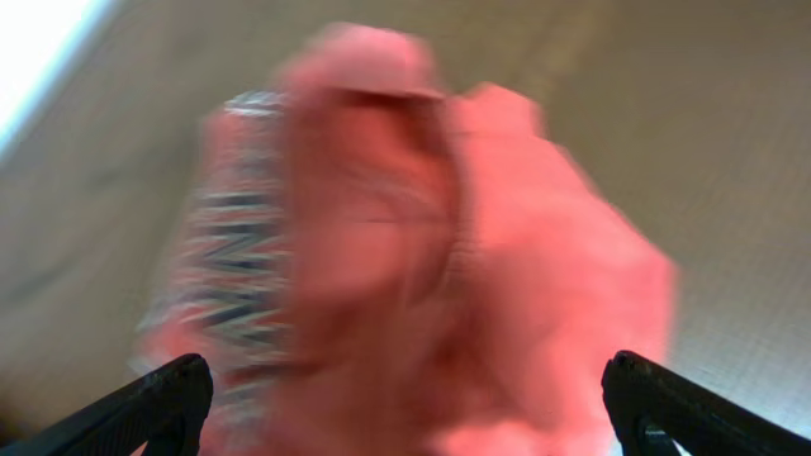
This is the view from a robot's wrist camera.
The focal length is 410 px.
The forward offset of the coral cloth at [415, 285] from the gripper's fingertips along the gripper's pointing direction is 8.9 cm.
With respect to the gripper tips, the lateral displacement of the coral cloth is 0.4 cm to the right.
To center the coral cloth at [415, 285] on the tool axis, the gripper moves 0.4 cm to the right and 3.5 cm down.
